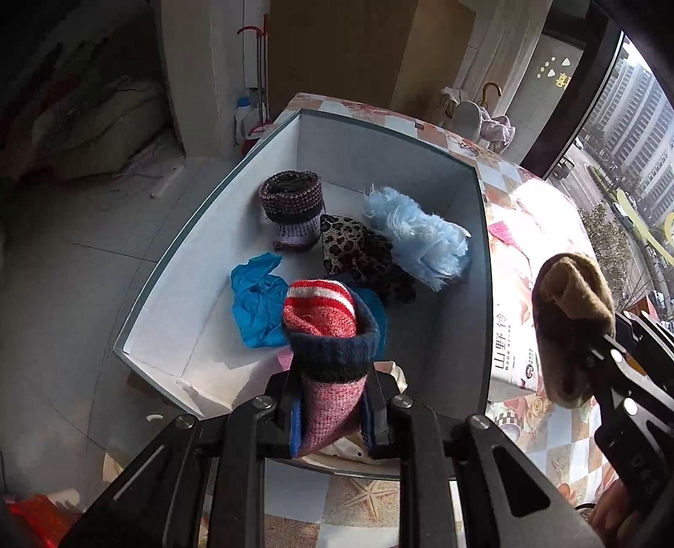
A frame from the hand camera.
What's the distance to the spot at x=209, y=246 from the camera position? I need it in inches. 7.0 in
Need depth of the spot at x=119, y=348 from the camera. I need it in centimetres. 10.2 cm
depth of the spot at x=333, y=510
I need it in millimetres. 150 mm
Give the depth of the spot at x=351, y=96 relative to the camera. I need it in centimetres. 86.8 cm
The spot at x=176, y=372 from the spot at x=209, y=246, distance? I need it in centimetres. 10.5 cm
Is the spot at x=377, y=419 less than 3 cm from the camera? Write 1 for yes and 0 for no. 0
